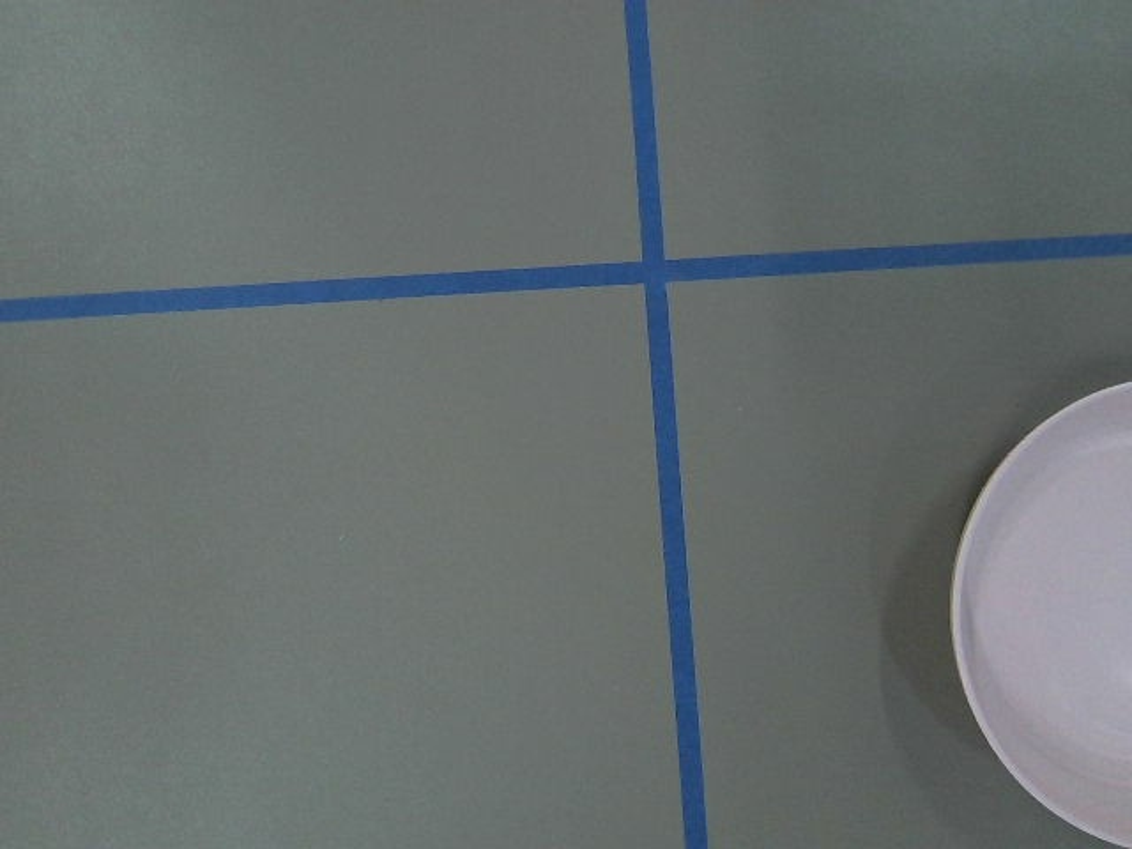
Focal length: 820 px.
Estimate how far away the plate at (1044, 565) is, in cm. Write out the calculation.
Real span: about 15.8 cm
Edges: (1041, 425), (1041, 800)
Apparent span = 800 - 425 = 375 px
Depth = focal length * real span / apparent span = 820 * 15.8 / 375 = 34.5 cm
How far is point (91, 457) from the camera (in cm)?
36.6
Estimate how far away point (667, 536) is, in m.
0.37
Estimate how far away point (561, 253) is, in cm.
37.3
